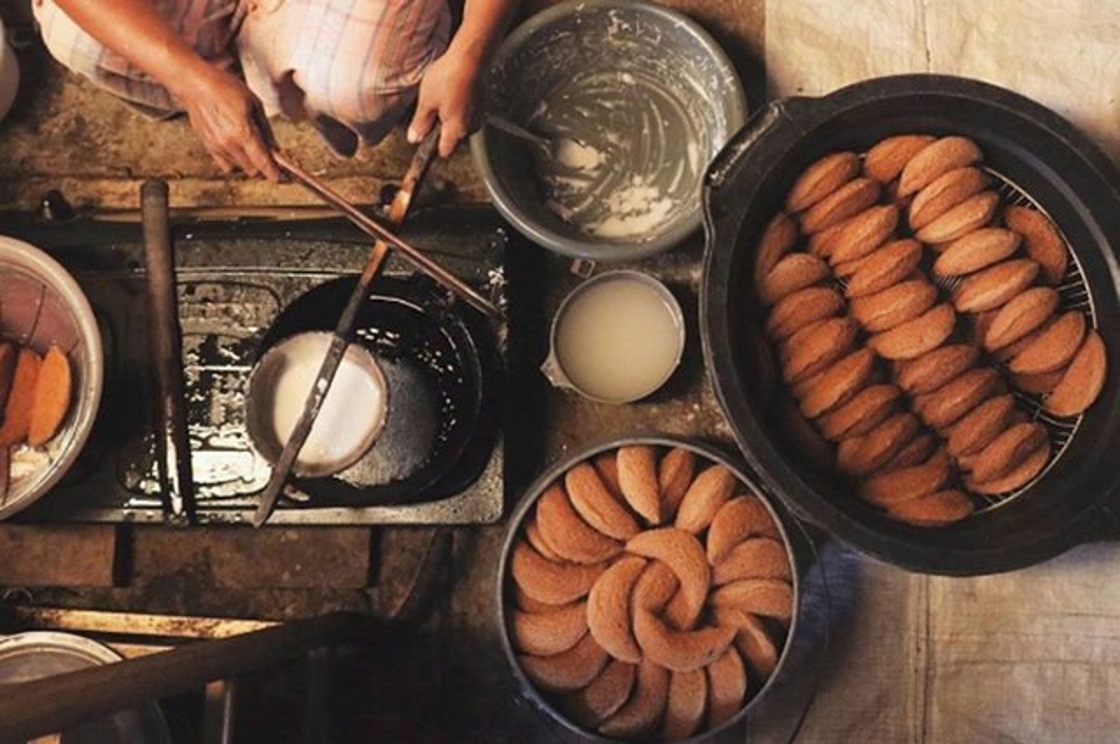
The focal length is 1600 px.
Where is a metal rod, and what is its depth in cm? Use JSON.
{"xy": [343, 333], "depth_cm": 135.6}
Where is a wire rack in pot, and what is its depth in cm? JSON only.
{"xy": [1066, 301], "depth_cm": 136.9}
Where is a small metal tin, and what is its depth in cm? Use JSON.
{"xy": [576, 293], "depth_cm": 149.8}
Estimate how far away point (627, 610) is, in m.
1.412
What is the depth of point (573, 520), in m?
1.433
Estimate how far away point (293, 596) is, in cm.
156.1
